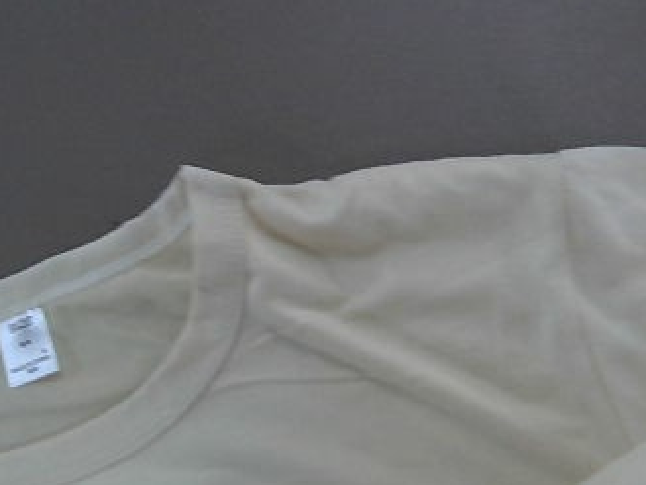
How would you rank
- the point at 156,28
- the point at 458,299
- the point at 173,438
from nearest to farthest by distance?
the point at 458,299 → the point at 173,438 → the point at 156,28

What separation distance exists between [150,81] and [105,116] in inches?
0.87

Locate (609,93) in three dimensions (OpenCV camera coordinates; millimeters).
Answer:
(95, -49, 306)

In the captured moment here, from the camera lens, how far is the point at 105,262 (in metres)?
0.334

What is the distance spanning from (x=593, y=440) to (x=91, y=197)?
19.8 cm

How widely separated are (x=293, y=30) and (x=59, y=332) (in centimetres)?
14.1

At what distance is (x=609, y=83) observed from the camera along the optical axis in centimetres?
30.6

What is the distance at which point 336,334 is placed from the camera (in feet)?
1.013

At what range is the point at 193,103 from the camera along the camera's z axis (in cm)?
33.8

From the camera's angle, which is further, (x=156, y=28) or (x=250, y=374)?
(x=156, y=28)

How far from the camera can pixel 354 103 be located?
1.064 ft

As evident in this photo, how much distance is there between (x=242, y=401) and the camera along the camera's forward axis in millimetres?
315

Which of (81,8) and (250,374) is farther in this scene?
(81,8)

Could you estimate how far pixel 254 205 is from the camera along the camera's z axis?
1.028 feet

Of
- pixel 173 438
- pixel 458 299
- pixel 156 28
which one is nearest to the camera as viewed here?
pixel 458 299

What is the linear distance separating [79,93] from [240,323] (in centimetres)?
11.3

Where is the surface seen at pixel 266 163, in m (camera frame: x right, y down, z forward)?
(-0.021, -0.028, 0.329)

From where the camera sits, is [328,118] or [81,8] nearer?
[328,118]

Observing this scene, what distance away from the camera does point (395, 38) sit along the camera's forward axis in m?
0.324

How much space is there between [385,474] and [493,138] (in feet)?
0.389

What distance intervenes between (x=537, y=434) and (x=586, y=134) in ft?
0.329

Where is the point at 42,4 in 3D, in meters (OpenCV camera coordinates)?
(-0.111, -0.094, 0.357)

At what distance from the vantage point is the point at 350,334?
1.010 ft
